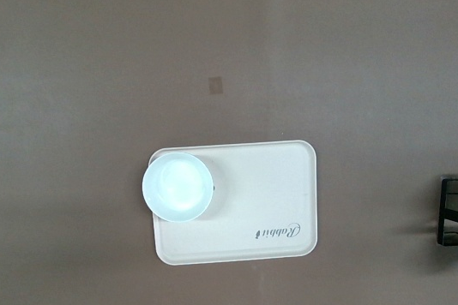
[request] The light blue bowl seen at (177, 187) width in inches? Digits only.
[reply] 4.7
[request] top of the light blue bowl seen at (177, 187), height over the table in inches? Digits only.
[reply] 1.7
